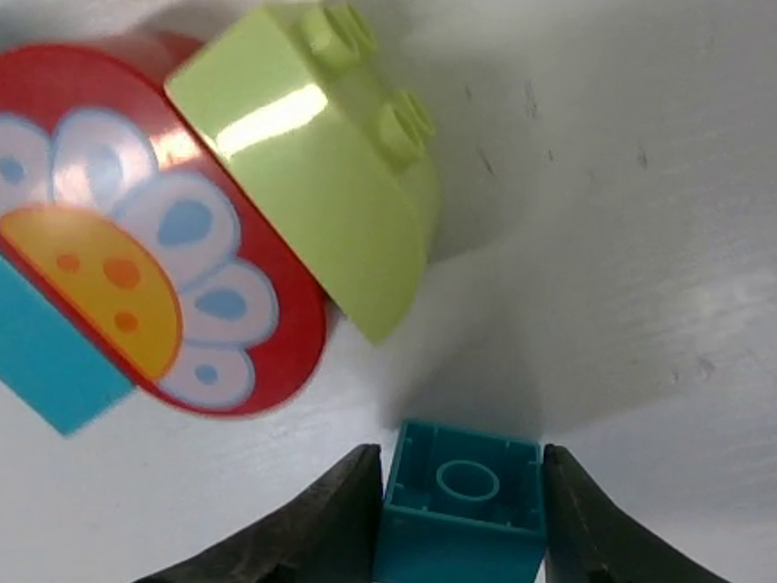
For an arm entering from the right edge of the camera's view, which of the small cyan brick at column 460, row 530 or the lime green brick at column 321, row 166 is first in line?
The small cyan brick.
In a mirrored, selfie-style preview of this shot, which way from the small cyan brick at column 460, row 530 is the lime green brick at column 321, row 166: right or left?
Right.
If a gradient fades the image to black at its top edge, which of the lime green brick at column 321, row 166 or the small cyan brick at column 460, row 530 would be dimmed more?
The lime green brick.
